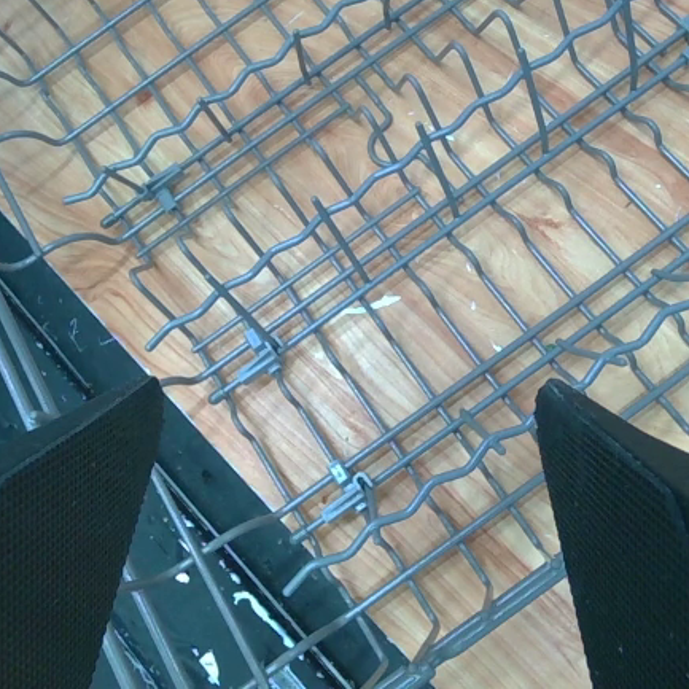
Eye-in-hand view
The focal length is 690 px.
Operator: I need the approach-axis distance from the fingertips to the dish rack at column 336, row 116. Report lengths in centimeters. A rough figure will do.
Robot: Roughly 26 centimeters.
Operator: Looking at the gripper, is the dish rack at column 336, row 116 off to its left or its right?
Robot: The dish rack at column 336, row 116? left.
